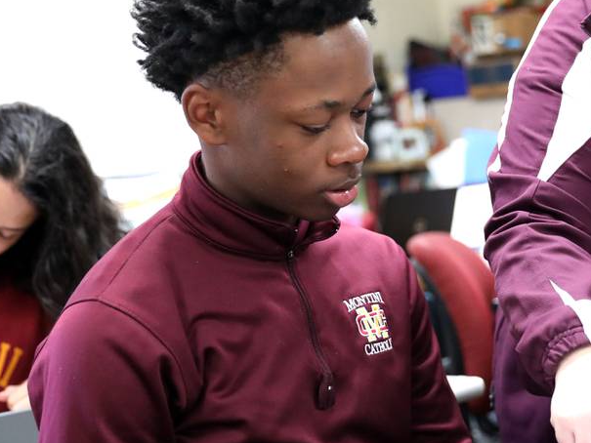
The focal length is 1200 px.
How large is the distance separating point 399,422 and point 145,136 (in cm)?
450

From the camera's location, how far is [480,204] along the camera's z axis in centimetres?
219

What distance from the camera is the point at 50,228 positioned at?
2.21 meters

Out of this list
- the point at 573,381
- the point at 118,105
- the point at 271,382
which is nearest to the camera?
the point at 573,381

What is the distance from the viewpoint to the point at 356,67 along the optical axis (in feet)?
4.08

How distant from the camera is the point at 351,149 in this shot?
4.03 ft

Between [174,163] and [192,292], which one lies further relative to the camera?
[174,163]

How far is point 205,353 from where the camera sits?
4.01 ft

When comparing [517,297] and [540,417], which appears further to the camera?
[540,417]

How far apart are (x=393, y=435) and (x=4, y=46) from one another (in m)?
4.25

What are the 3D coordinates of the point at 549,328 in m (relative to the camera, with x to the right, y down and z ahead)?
(0.24, 0.10, 1.11)

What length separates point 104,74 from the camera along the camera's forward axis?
5.60 m

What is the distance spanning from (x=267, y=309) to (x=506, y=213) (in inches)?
10.9

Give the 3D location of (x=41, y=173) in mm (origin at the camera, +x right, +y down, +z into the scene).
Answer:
(-447, -87, 2168)

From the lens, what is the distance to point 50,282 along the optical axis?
2198 millimetres

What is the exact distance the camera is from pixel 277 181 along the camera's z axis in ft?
4.07

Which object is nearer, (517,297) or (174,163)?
(517,297)

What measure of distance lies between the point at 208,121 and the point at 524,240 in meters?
0.35

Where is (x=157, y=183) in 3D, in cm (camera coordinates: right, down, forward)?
(-50, -14, 447)

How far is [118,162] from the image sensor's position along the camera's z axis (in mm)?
5659

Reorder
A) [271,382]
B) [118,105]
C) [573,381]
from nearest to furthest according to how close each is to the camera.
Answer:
[573,381], [271,382], [118,105]

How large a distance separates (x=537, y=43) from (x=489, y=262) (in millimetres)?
294

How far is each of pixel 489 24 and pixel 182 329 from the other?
548cm
